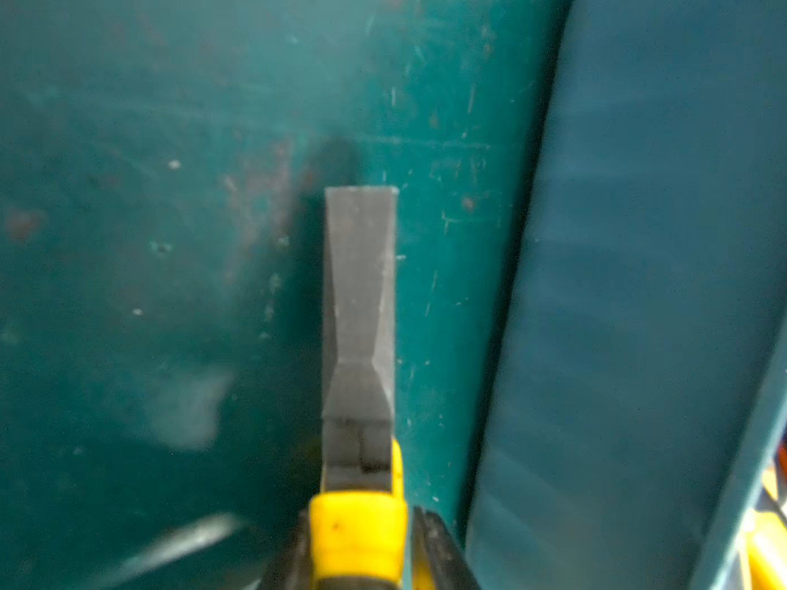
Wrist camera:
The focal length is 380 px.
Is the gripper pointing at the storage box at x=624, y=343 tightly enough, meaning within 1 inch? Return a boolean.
false
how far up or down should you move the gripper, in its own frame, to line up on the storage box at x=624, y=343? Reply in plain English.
It's 1.7 inches up.
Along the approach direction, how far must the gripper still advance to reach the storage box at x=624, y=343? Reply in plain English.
The storage box at x=624, y=343: 0.5 inches.
